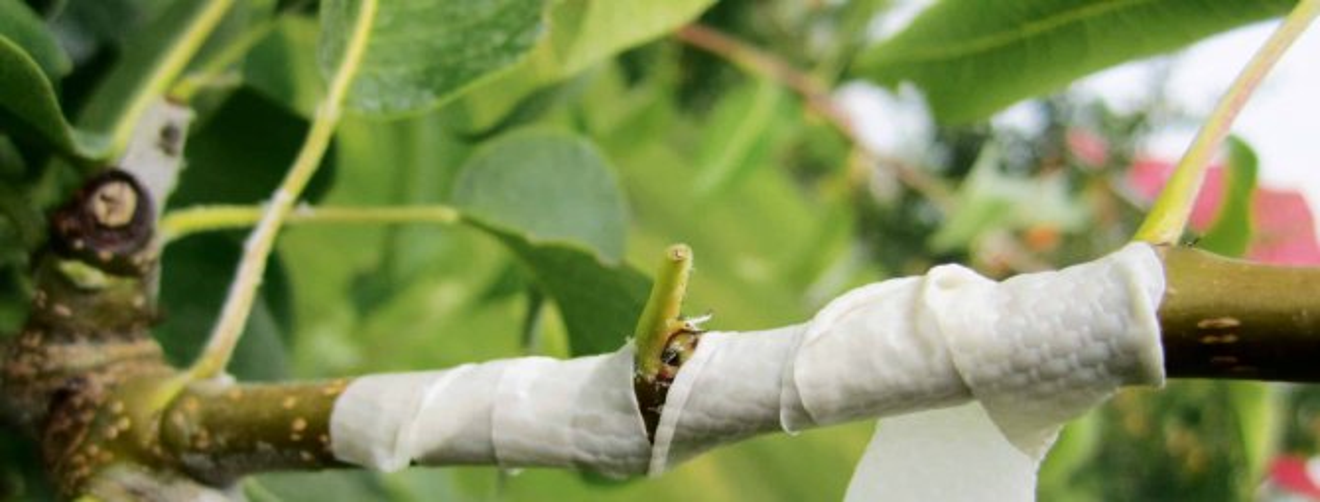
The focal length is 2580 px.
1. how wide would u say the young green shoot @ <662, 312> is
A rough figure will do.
Approximately 4mm.
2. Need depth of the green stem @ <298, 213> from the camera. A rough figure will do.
Approximately 279mm.
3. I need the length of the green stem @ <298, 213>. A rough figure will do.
Approximately 32mm.
